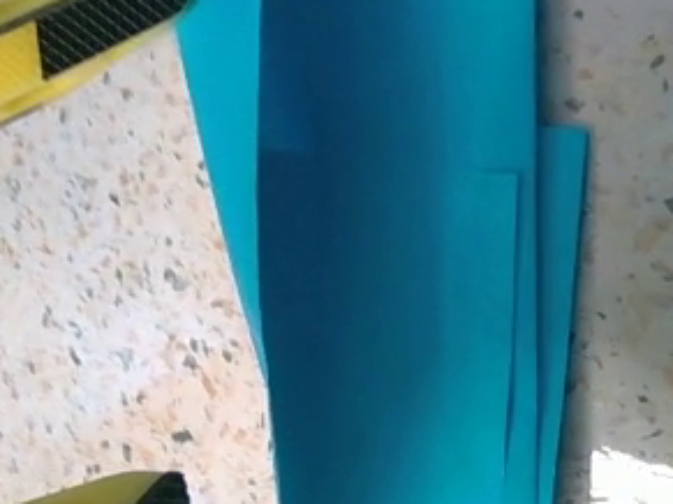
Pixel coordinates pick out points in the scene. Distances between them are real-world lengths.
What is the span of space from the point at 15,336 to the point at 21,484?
0.109 feet

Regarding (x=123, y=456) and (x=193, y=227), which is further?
(x=123, y=456)

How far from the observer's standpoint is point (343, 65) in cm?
13.1

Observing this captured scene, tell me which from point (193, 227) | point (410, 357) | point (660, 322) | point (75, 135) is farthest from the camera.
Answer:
point (75, 135)

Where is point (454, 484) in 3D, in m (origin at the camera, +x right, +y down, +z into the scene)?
(0.017, 0.032, 0.128)

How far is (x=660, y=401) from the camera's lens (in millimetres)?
108

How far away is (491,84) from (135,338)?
0.305 feet

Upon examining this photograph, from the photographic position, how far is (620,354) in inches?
4.36

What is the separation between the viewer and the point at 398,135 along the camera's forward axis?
0.417ft

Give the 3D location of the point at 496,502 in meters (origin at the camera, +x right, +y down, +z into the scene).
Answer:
(0.022, 0.034, 0.124)

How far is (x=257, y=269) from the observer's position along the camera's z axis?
0.144m

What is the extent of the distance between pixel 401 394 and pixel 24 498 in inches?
4.62

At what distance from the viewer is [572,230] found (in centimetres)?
11.1

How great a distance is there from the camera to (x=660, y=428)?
0.356ft

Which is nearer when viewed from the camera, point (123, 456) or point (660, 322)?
point (660, 322)

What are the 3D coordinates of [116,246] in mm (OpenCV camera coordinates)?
(-41, -1, 179)

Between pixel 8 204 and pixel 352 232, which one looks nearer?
pixel 352 232

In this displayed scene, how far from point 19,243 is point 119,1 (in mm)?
97

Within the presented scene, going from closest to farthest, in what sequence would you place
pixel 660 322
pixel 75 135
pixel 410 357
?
pixel 660 322 < pixel 410 357 < pixel 75 135

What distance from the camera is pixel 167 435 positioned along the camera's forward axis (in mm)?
175

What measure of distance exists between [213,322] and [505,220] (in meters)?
0.065

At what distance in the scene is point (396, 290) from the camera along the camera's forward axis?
130 millimetres
